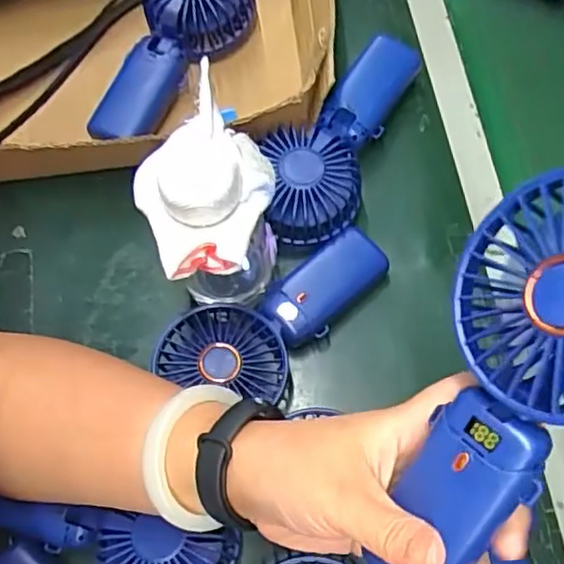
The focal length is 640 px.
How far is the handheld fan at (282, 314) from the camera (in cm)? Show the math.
Edge pixels: (154, 372), (383, 252)
Actual size: about 18.3 cm
Size in pixels = sqrt((383 - 154)^2 + (372 - 252)^2) = 259 px
Distance from the camera = focal length * actual size / size in pixels = 640 * 18.3 / 259 = 45.2 cm
